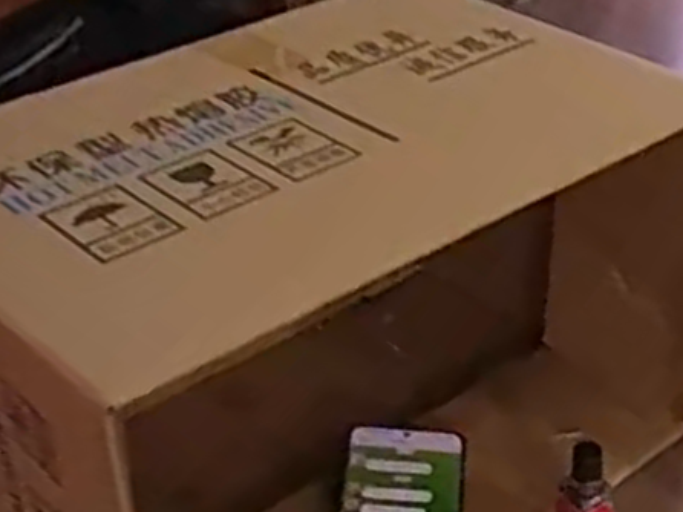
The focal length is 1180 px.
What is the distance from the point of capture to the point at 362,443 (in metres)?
0.72

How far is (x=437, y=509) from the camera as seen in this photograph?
691 mm

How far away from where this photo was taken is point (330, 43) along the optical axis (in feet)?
2.41

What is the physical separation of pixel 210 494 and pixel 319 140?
251mm

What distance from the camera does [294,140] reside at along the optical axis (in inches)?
24.55

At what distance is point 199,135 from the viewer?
0.64 m

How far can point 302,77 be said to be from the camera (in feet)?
2.24

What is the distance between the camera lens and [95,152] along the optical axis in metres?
0.64

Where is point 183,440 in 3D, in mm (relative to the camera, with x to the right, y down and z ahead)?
(-94, 111, 714)

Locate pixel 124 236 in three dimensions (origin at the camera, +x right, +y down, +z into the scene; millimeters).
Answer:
(-97, -8, 554)

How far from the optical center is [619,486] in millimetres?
720

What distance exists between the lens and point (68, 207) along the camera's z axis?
0.57 m

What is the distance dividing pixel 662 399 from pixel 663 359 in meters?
0.03

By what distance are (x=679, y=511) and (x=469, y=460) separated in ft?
0.44

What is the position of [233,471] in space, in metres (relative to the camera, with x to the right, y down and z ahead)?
(-0.067, 0.135, 0.743)

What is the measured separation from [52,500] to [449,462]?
26.2 centimetres
